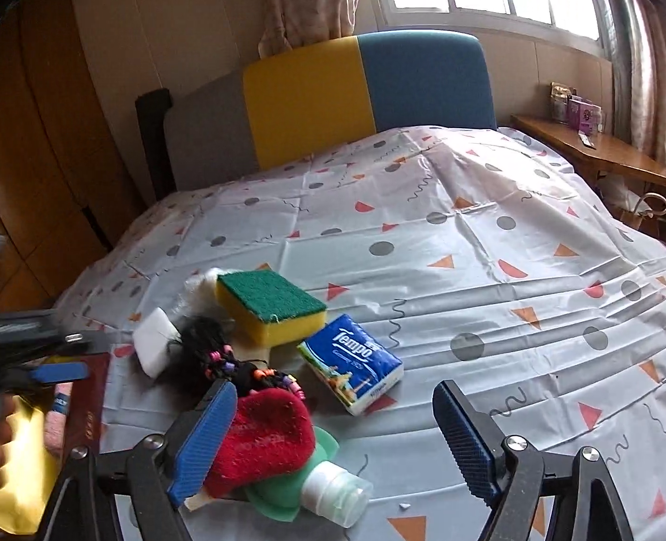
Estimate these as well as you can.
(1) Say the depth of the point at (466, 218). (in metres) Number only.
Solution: 0.366
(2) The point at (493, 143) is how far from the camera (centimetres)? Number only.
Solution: 47.8
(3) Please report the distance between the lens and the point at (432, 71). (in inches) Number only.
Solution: 26.0
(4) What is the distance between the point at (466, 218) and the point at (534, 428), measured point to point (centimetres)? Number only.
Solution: 28.7
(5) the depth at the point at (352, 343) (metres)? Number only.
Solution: 0.224
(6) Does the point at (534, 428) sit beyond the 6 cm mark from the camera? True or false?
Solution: true
